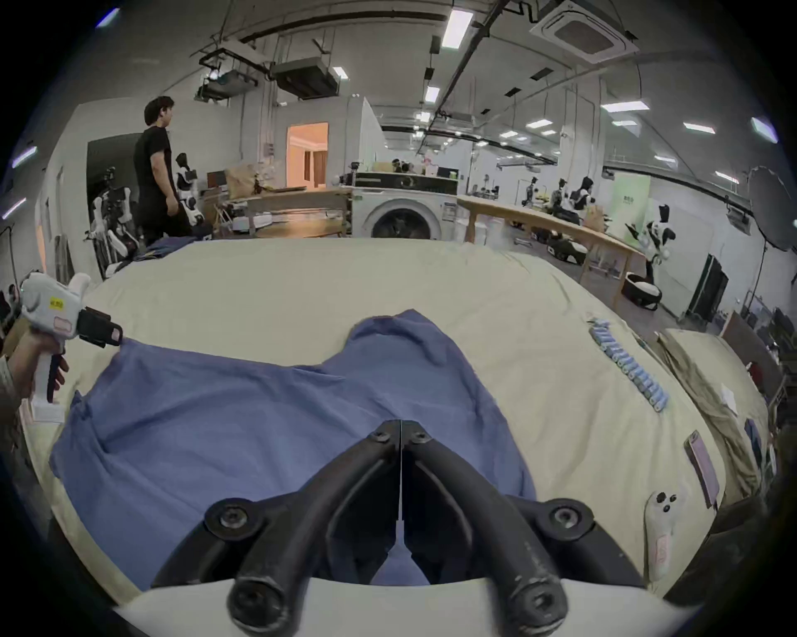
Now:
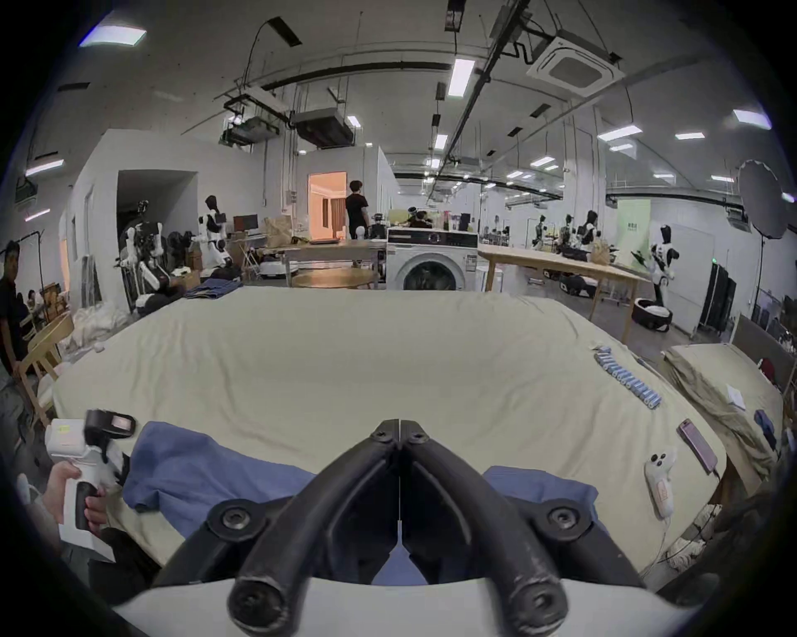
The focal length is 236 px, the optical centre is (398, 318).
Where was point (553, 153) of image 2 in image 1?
[552, 116]
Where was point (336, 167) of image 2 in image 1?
[318, 118]
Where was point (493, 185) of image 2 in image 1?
[485, 144]
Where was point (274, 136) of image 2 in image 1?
[252, 88]
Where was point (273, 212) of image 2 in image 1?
[249, 166]
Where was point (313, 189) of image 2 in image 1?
[292, 141]
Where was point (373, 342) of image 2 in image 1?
[299, 297]
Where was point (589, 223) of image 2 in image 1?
[583, 189]
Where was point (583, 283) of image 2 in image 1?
[571, 249]
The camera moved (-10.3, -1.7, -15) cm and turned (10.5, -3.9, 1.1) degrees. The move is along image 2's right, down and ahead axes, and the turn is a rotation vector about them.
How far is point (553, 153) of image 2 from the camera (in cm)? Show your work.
Match in image 1: (552, 116)
Lens distortion: too large to triangulate
Depth: about 499.0 cm
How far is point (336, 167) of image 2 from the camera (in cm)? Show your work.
Match in image 1: (318, 118)
Lens distortion: too large to triangulate
Depth: about 539.9 cm
